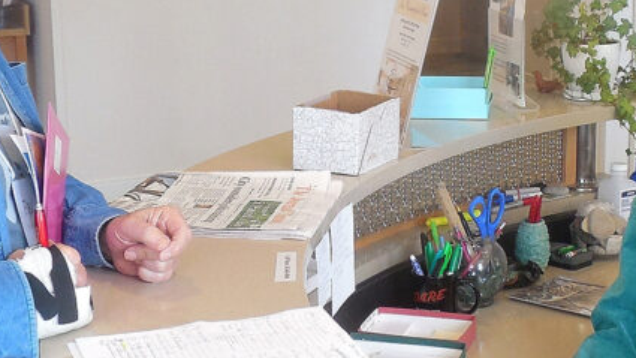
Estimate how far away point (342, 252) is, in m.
2.172
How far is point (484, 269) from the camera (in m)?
2.455
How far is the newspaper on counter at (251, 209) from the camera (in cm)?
205.7
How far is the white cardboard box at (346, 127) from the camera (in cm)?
221.9
